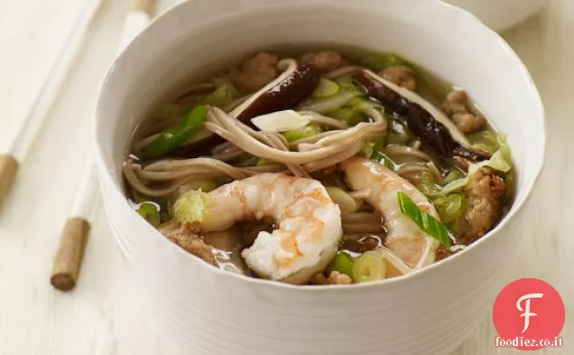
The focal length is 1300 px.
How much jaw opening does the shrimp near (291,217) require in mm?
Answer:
31
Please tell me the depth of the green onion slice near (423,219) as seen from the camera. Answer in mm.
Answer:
392
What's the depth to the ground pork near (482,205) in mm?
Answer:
406
